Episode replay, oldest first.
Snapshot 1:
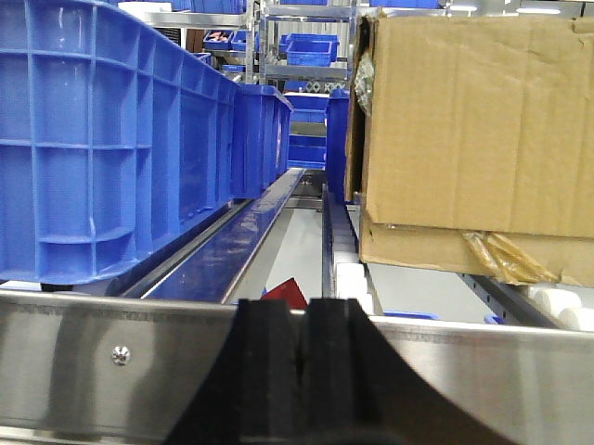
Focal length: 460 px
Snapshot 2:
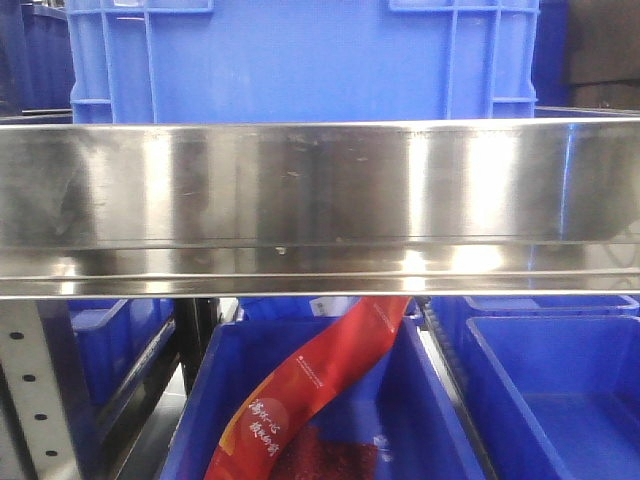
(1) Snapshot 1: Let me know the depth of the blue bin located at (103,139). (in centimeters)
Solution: 27.0
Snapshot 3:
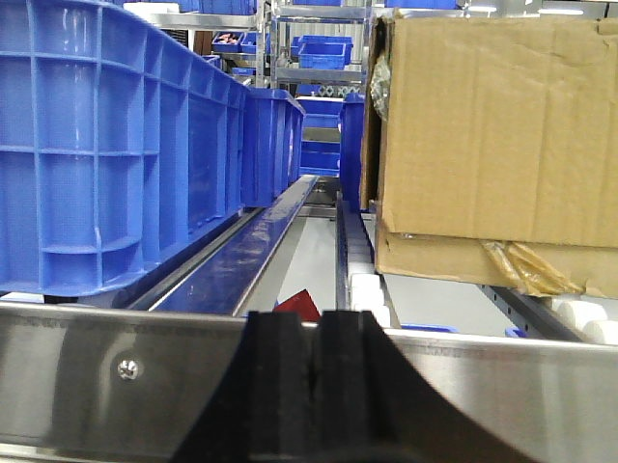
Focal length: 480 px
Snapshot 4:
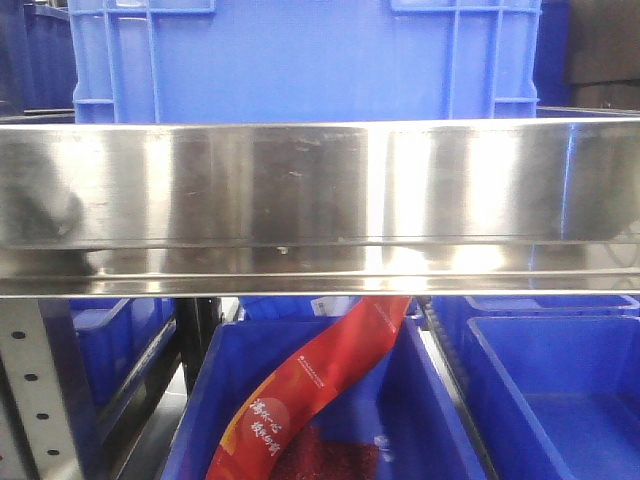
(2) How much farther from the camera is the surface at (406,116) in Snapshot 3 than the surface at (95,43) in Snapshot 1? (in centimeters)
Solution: 9.8
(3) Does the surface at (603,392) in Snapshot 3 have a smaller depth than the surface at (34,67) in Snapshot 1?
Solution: Yep
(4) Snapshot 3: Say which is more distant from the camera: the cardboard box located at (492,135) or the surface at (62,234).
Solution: cardboard box located at (492,135)
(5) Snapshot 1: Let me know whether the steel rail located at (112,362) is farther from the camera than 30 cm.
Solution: Nope
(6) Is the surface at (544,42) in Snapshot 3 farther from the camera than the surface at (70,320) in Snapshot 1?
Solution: Yep
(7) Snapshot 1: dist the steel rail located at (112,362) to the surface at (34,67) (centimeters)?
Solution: 16.4
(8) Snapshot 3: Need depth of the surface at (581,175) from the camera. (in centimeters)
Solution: 33.1
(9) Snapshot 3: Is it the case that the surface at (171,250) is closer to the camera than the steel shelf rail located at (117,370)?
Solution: Nope
